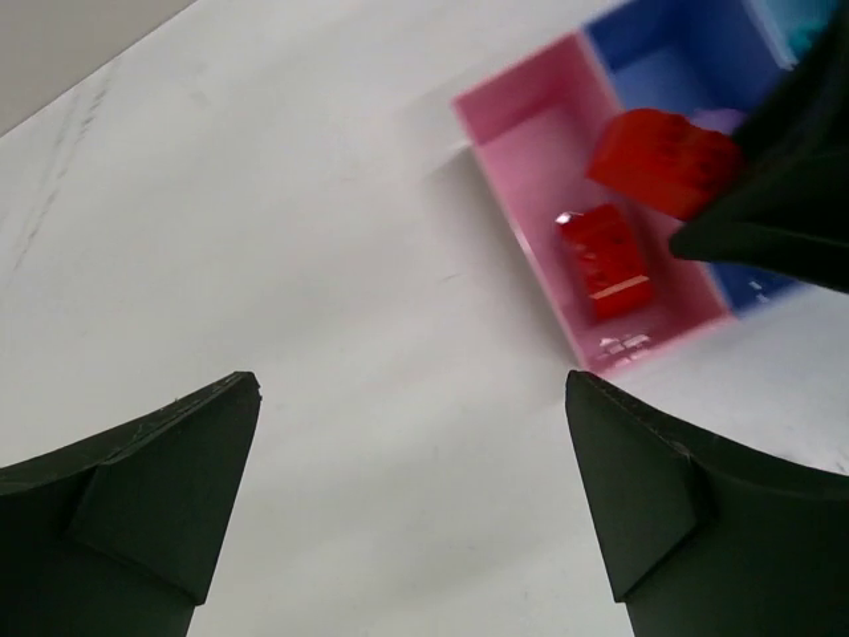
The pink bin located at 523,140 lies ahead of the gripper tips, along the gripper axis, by 22.2 centimetres.
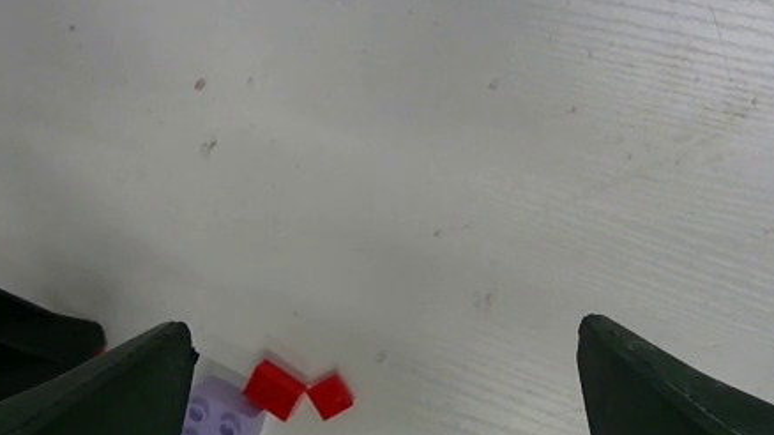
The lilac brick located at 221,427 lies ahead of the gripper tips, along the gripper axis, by 5.5 centimetres.
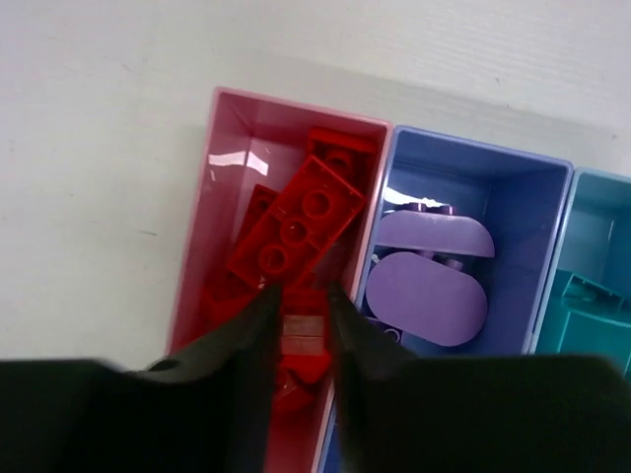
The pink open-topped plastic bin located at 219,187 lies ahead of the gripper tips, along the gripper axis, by 5.5 centimetres.
